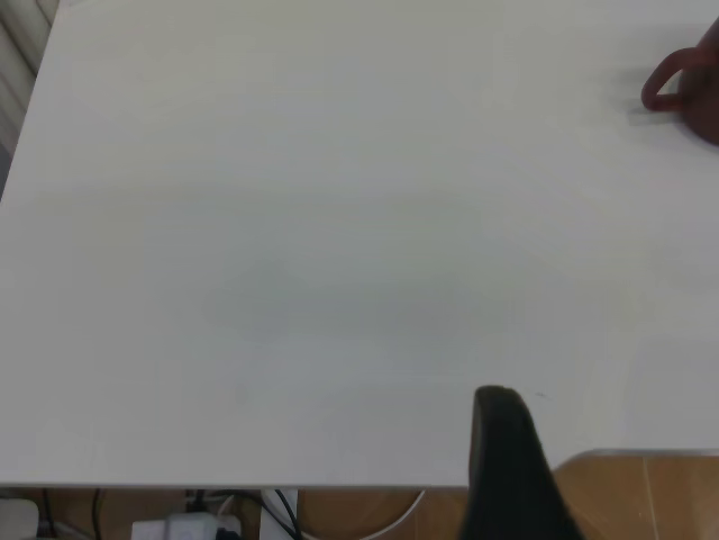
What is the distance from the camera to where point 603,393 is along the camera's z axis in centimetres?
46.8

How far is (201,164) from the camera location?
21.93 inches

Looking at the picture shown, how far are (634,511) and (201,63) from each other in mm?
1214

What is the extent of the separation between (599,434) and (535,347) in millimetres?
70

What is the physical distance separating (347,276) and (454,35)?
0.815ft

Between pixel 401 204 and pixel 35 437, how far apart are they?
307 millimetres

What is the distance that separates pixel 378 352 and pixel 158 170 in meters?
0.23

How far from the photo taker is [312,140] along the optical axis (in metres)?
0.56

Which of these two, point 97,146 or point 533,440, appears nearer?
point 533,440

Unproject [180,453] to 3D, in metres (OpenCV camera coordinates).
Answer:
(-0.124, 0.117, 0.460)

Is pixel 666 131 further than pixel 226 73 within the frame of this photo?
No

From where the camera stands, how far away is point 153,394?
47.7 centimetres

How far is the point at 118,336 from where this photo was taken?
496 mm

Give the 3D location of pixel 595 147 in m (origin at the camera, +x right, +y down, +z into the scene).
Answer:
(0.182, -0.104, 0.551)

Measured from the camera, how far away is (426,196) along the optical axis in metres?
0.54

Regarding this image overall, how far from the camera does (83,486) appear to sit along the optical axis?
46.0cm

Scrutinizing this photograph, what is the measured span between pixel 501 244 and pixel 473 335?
0.08 metres

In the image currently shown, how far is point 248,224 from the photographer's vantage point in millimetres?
532

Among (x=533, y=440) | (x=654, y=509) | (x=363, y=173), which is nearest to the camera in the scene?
(x=533, y=440)

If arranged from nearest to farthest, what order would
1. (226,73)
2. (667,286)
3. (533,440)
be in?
(533,440), (667,286), (226,73)

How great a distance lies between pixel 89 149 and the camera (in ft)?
1.86

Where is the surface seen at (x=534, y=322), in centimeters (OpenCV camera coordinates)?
(11.9, 3.1, 49.1)

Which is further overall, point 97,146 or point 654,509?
point 654,509
